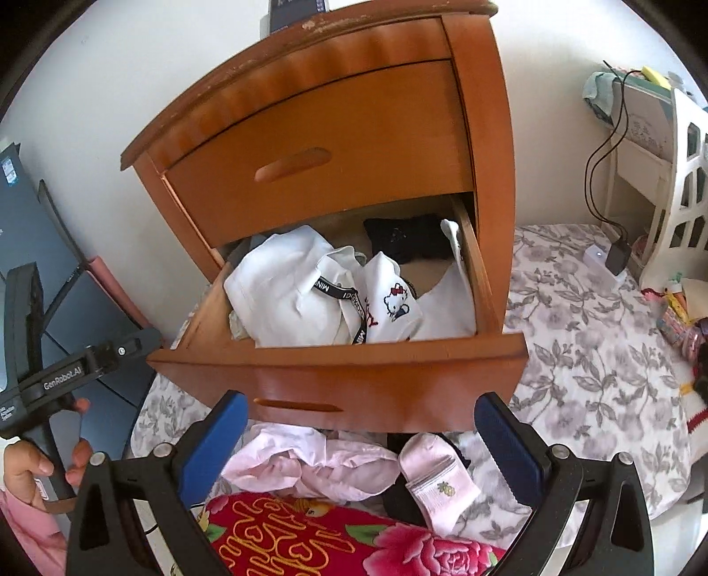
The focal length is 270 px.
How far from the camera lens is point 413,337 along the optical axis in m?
0.259

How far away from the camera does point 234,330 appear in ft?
1.176

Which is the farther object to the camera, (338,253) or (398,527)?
(338,253)

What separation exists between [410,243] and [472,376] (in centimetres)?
23.6

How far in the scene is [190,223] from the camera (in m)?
0.330

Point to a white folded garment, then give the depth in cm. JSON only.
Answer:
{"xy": [288, 293], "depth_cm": 30.0}

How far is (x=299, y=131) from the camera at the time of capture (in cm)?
23.1

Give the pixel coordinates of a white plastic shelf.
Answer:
(682, 191)

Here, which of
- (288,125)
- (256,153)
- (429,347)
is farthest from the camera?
(256,153)

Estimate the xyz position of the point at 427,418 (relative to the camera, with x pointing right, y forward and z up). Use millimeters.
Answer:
(61, 221, -94)

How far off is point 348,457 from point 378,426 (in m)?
0.113

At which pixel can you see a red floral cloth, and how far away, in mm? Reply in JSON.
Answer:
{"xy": [332, 541], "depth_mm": 183}

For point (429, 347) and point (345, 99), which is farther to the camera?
point (345, 99)

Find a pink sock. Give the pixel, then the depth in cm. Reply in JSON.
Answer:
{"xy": [438, 479], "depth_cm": 27.9}

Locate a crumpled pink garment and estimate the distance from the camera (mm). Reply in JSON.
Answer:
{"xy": [310, 465], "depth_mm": 326}

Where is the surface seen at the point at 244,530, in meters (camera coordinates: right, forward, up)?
(-0.112, 0.185, -0.214)

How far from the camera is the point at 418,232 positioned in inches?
14.03

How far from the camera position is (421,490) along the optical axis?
26.9 centimetres

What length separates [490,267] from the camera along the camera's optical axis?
31.8cm

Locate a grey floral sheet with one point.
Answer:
(598, 346)

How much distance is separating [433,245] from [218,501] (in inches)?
16.28

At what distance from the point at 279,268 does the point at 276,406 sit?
17.5cm

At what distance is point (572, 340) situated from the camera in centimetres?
36.4
